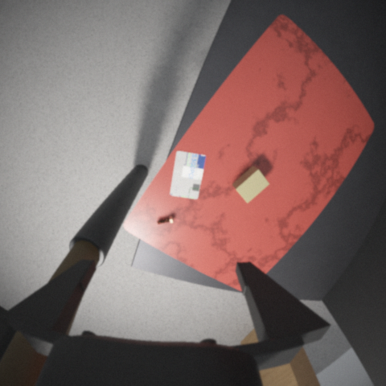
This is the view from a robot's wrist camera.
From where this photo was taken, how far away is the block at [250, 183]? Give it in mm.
365 mm
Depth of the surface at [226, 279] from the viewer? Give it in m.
0.476 m
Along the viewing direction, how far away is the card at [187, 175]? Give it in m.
0.382 m
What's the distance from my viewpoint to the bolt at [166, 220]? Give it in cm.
40.1 cm
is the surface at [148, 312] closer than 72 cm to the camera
No
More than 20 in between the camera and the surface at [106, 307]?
Yes
